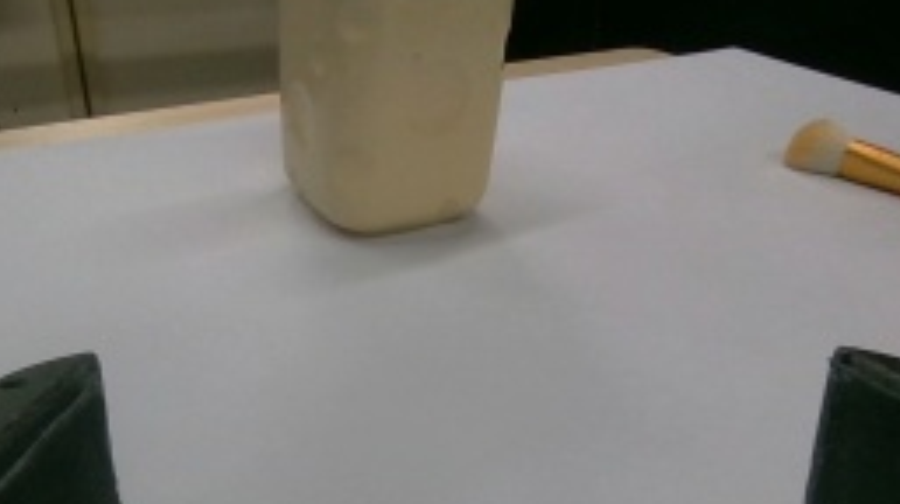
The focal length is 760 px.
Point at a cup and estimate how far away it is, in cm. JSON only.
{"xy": [397, 82], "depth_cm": 29.7}
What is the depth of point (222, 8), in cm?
152.0
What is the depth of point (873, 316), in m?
0.307
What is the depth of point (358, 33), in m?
0.284
